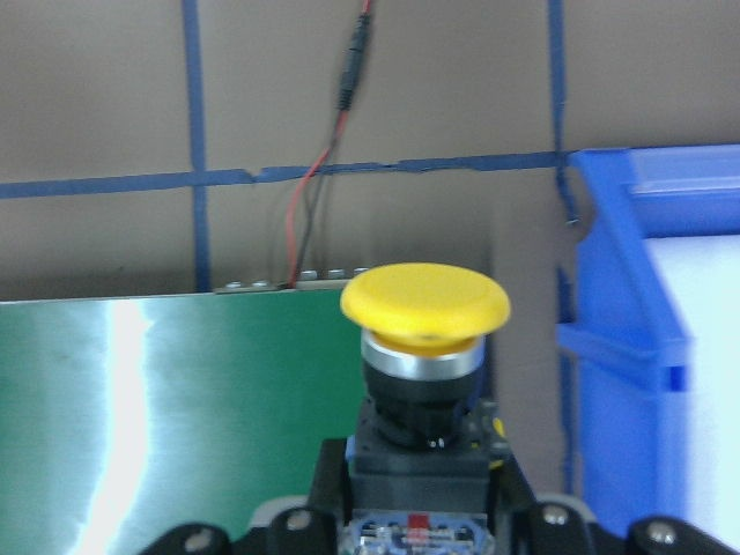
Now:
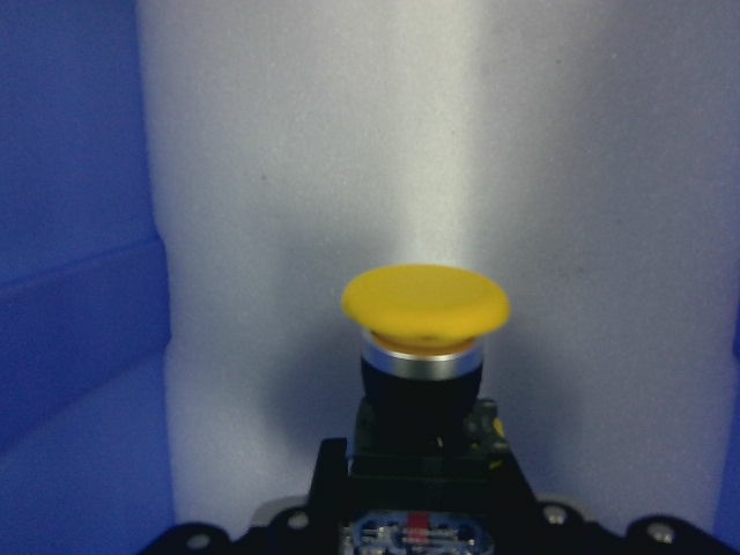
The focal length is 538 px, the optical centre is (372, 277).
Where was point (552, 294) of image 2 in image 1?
out of view
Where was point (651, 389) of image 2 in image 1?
out of view
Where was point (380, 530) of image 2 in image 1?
moved
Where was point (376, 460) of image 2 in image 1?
moved
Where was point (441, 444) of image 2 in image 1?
moved
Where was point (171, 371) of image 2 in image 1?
hidden
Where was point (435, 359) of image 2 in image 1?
moved
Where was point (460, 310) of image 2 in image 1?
moved
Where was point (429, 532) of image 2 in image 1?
moved
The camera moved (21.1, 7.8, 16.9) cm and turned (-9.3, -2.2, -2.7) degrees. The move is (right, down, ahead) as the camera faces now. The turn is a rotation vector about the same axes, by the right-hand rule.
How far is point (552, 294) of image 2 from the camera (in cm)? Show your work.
Match in image 1: out of view, so can't triangulate
Estimated depth ~ 16.0 cm
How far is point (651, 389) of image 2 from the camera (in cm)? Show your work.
Match in image 1: out of view, so can't triangulate
Estimated depth ~ 16.3 cm
